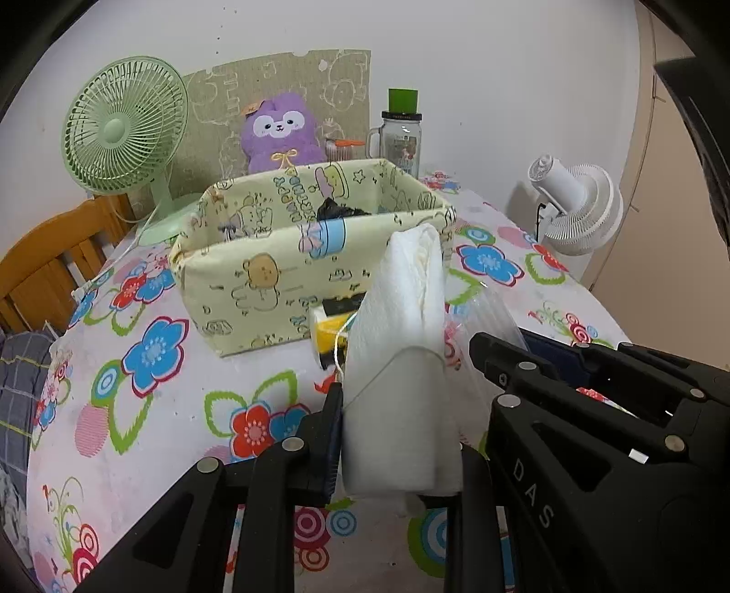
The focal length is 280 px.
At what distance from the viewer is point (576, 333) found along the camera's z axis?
22.6 cm

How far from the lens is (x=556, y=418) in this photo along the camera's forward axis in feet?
0.197

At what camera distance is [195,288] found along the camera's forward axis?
5.83 inches

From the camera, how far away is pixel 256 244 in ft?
0.479

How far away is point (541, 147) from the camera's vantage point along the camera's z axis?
602 millimetres

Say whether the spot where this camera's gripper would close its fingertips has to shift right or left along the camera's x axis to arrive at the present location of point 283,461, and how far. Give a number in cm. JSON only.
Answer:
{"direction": "left", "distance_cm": 2.3}

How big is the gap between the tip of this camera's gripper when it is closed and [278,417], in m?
0.082

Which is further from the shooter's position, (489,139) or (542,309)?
(489,139)

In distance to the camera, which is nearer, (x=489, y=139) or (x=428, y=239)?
(x=428, y=239)

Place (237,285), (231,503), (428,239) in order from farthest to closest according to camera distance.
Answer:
1. (237,285)
2. (428,239)
3. (231,503)

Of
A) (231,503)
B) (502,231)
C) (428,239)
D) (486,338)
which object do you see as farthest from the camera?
(502,231)

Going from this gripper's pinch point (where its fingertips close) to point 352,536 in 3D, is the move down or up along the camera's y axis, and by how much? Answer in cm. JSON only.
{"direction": "down", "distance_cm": 8.8}

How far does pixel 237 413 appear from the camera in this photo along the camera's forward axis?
17.6cm

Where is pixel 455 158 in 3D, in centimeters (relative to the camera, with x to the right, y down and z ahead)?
(21.8, -40.0, 59.4)

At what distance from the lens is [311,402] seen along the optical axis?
0.606ft

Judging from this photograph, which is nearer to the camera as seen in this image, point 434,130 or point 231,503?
point 231,503

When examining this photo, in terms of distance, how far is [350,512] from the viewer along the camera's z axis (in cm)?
13.4

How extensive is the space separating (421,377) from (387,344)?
14mm

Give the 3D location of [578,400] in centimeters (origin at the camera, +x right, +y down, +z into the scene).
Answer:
(6.0, 2.3, 6.1)

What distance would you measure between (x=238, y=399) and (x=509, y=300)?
260 millimetres

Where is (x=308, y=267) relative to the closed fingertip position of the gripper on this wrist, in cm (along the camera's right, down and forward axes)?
(-3.6, -6.6, 3.5)

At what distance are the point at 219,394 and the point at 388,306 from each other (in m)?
0.170

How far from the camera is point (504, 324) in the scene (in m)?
0.132

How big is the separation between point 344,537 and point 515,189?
35.18 inches

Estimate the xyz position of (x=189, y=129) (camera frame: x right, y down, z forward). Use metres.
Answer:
(-0.359, -0.382, 0.381)

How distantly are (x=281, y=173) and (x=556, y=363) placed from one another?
28.4 centimetres

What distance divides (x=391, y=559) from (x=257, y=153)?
0.536 metres
